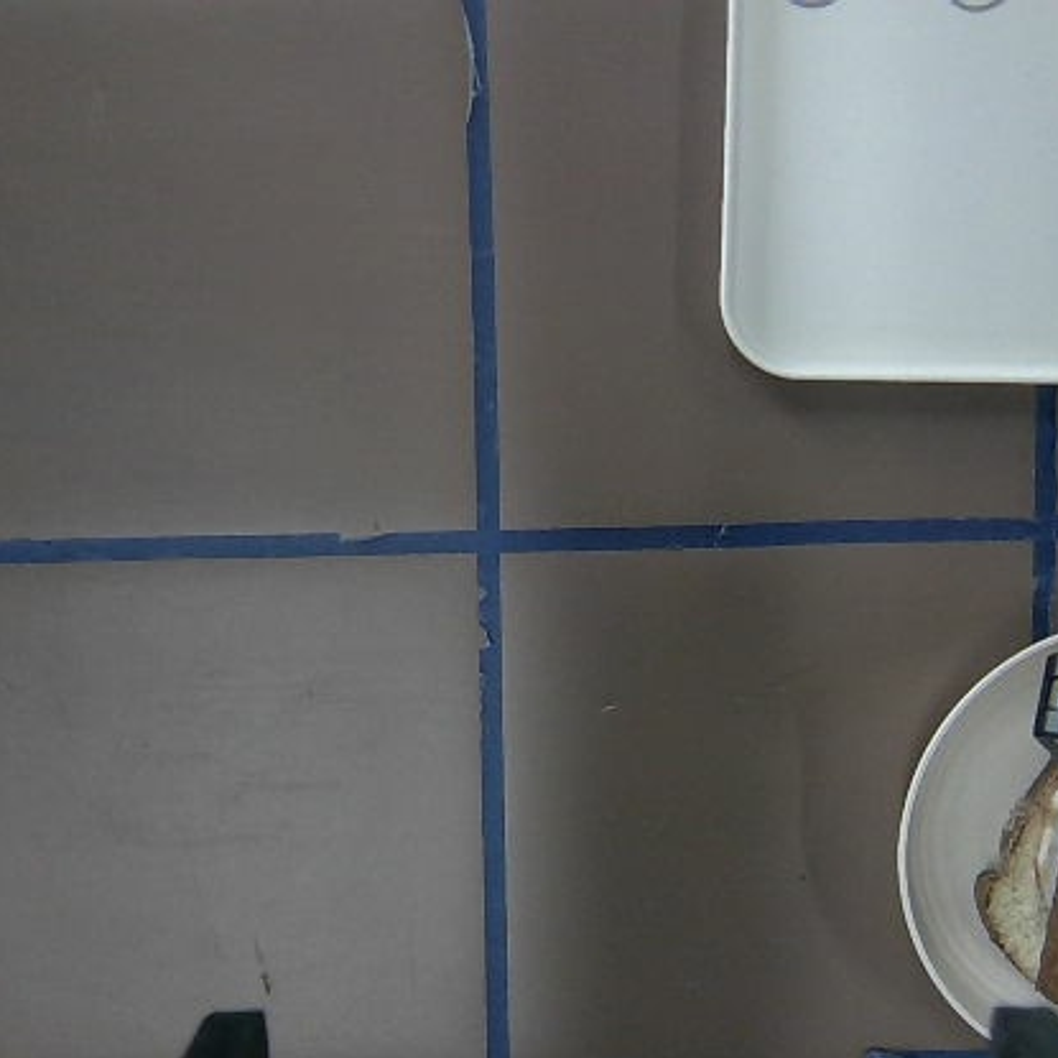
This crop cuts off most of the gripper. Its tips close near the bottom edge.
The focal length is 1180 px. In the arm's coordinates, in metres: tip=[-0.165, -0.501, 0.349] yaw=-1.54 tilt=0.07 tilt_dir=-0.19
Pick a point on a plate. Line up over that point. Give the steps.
Plate: at (954, 845)
Spot straight below the gripper: (550, 713)
Gap right in the image ≈ 0.175 m
Gap up in the image ≈ -0.061 m
Image right, in the arm's axes = (cos(yaw), sin(yaw)) = (cos(-1.54), sin(-1.54)) = (0.031, -1.000)
Image up, in the arm's axes = (-sin(yaw), cos(yaw)) = (1.000, 0.031)
Move = gap right * image right + gap up * image up = 0.175 * (0.031, -1.000) + (-0.061) * (1.000, 0.031) = (-0.056, -0.177) m
Target = tip + move = (-0.165, -0.501) + (-0.056, -0.177) = (-0.221, -0.678) m
Length of the move = sqrt((-0.056)^2 + (-0.177)^2) = 0.186 m
Lined up to begin with (within 0.02 m)? 0.186 >= 0.02, so no
